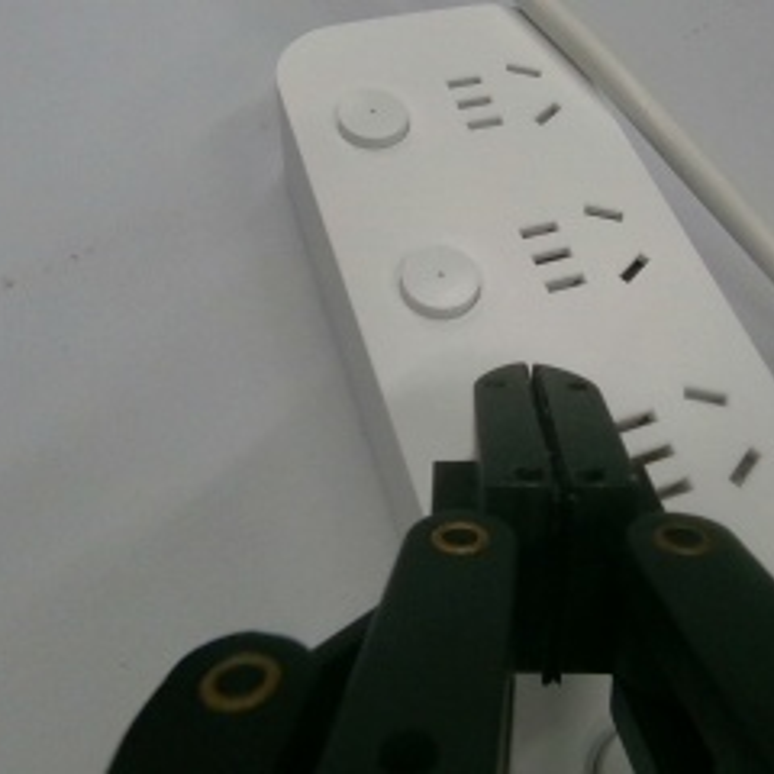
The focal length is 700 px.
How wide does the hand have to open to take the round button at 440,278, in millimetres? 14 mm
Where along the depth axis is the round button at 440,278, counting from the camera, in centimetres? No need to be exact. 12 cm
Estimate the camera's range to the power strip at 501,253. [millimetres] 131 mm
